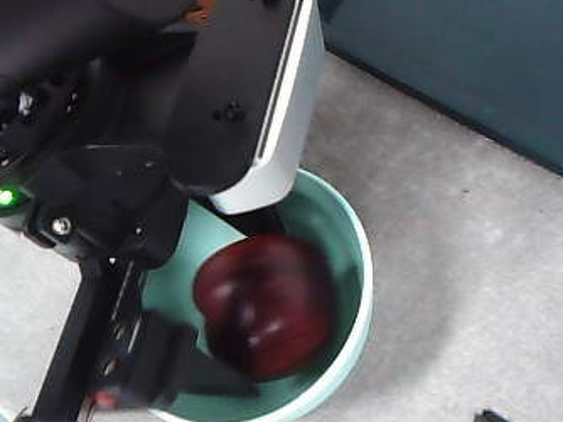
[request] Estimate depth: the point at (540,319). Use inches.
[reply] 13.0
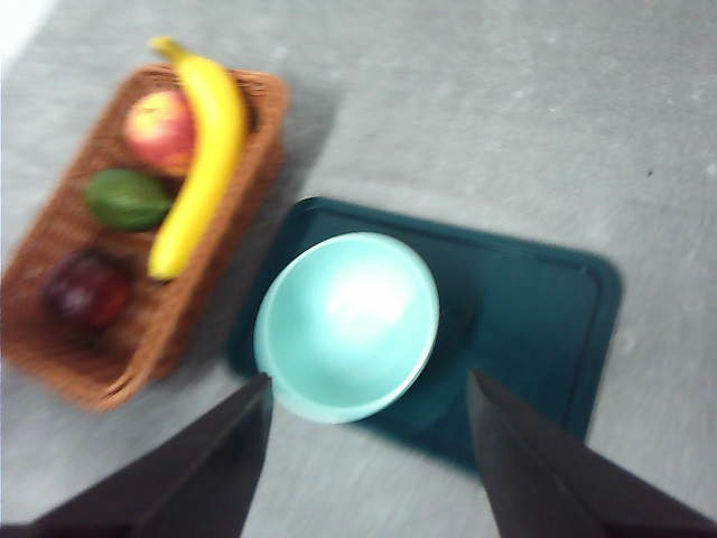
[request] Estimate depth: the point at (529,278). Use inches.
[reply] 14.0
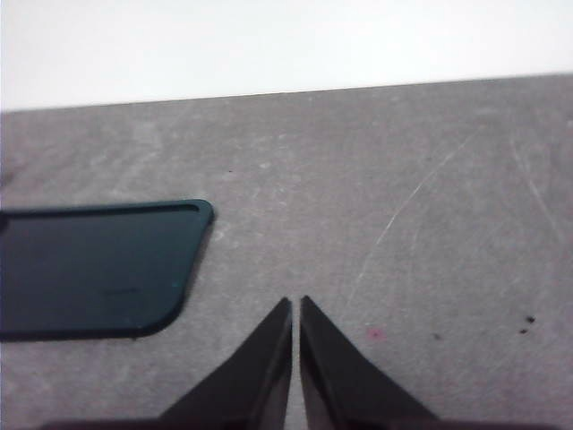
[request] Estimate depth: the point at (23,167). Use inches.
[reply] 20.5
